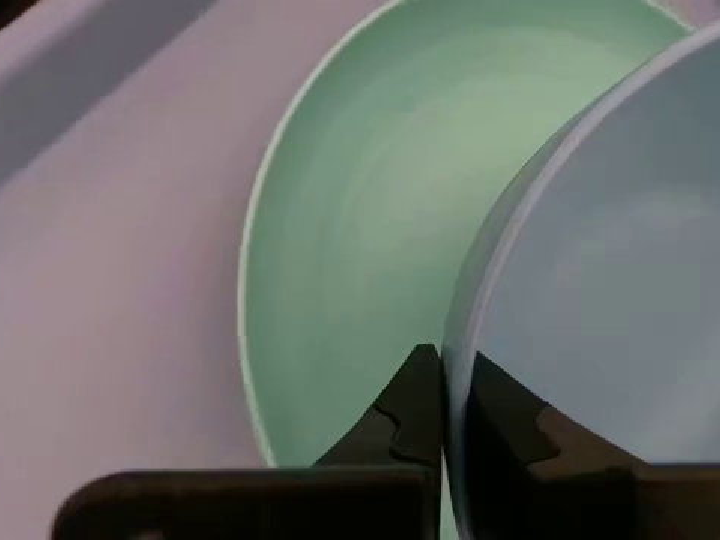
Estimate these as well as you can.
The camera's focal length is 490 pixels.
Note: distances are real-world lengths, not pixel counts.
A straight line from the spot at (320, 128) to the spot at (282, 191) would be 0.025 metres long.
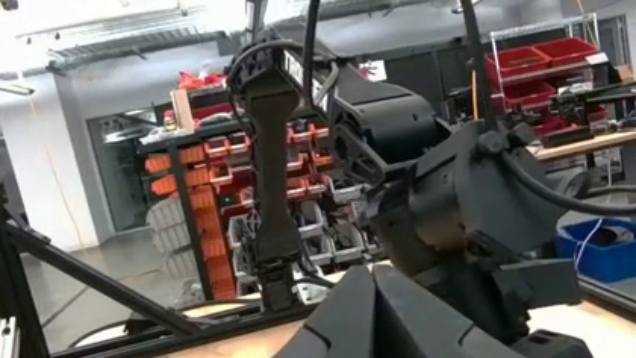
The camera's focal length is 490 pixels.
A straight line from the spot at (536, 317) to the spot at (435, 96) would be 3.480 metres long.
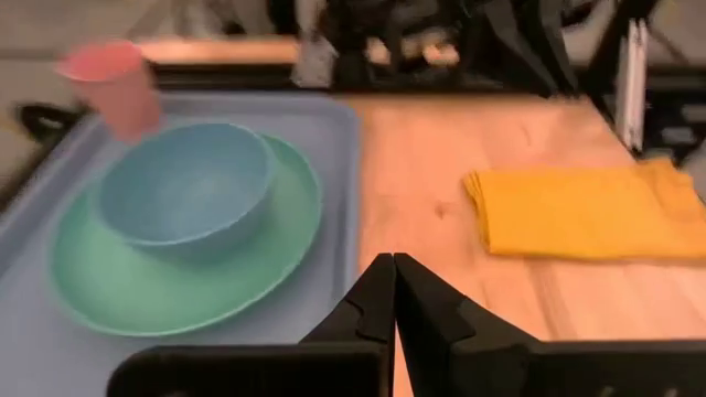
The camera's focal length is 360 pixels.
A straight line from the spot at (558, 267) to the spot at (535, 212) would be 0.060 metres long.
